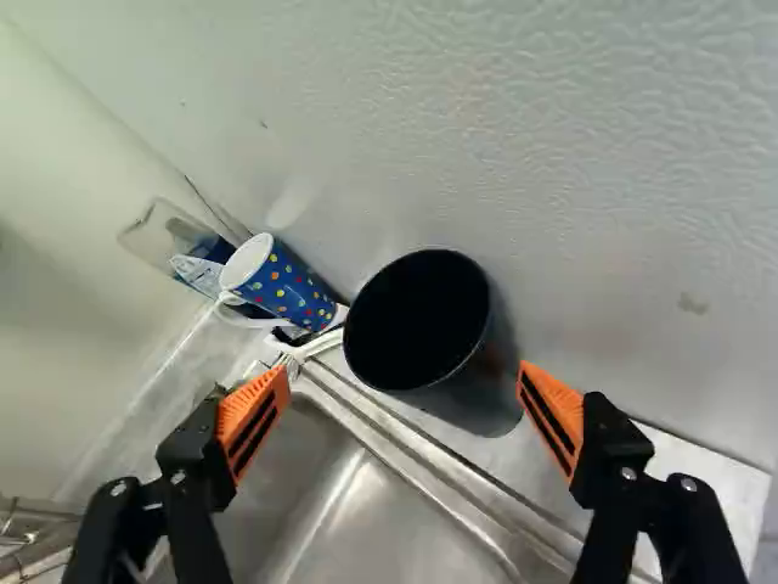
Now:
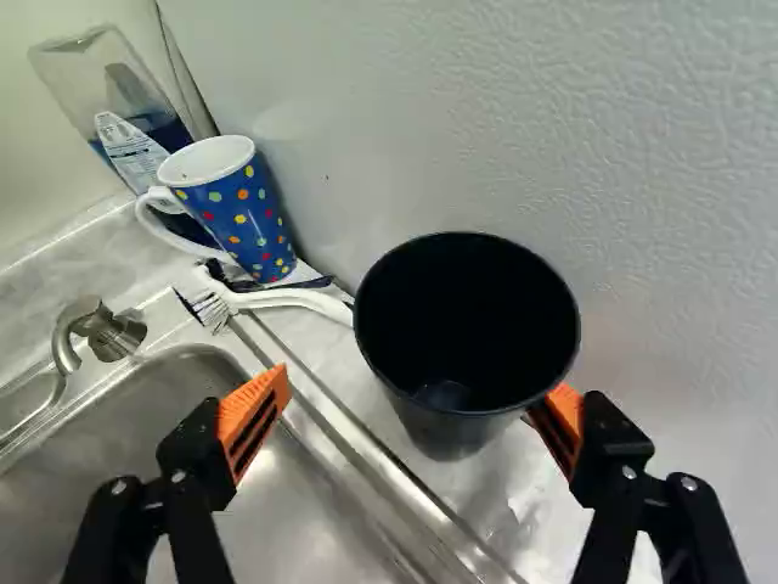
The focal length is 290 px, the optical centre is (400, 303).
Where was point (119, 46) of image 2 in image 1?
[167, 209]
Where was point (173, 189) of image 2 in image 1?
[231, 290]
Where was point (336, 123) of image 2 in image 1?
[305, 209]
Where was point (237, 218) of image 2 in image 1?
[278, 293]
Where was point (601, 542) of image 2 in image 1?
on the gripper
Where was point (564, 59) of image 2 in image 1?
[381, 143]
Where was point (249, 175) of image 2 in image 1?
[275, 260]
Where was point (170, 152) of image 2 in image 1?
[224, 264]
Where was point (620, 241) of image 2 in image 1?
[491, 233]
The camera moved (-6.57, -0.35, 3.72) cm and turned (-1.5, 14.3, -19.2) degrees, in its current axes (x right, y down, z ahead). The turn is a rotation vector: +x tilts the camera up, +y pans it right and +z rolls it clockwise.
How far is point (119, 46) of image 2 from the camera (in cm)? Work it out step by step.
In image 1: (167, 209)
Lens distortion: too large to triangulate
Depth by eye ≈ 24.2 cm
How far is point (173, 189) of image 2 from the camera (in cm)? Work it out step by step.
In image 1: (231, 290)
Lens distortion: small
With the camera's turn undone = (231, 290) rotated by (1.5, -14.3, 19.2) degrees = (135, 199)
Parallax in x = 135 - 173 = -38 px
Pixels from centre = 135 - 400 = -265 px
Depth = (focal length * move right - pixels from centre * move ahead) / parallax = (290 * (-6.57) - (-265) * 3.72) / (-38) = (-1905.3 - (-985.8)) / (-38) = -919.5 / (-38) = 24.2 cm
